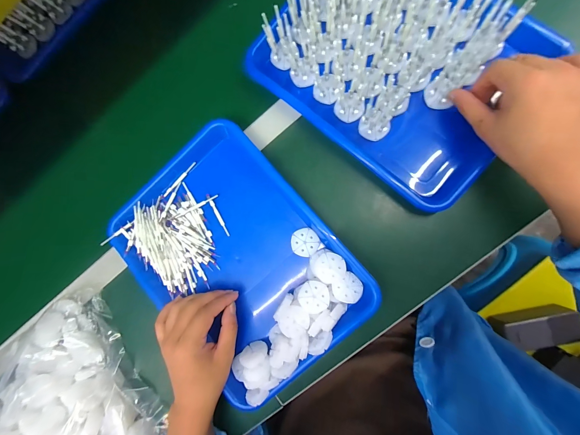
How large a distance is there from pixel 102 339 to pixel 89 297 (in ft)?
0.213

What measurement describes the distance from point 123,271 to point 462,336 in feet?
1.596

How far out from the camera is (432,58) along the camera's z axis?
33.0cm

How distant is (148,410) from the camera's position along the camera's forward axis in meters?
0.381

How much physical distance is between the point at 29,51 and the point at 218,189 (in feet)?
1.358

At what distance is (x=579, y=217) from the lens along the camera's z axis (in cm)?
25.2

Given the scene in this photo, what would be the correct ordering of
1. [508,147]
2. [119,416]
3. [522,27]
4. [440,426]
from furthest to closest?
[119,416] > [522,27] > [508,147] > [440,426]

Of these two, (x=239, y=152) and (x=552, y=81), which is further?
(x=239, y=152)

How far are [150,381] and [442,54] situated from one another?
0.599 m

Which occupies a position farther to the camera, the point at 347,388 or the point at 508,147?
the point at 347,388

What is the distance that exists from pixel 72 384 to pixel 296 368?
1.044 feet

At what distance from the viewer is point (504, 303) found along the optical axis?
502mm

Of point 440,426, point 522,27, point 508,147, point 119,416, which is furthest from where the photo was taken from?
point 119,416

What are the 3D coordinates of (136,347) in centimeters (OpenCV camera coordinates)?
(-23.3, 19.6, 40.4)

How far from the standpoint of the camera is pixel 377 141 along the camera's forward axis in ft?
1.169

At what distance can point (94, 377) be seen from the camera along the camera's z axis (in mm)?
375

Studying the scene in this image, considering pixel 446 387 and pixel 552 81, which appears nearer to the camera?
pixel 552 81

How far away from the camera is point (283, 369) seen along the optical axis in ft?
1.078

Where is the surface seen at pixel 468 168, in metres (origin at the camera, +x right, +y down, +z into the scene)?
(0.215, -0.060, 0.322)

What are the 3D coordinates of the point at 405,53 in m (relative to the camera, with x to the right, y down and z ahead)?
(0.144, -0.205, 0.334)

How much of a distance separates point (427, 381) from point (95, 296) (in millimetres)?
468

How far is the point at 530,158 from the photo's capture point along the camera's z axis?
0.878 feet

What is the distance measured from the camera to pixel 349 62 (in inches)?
13.75
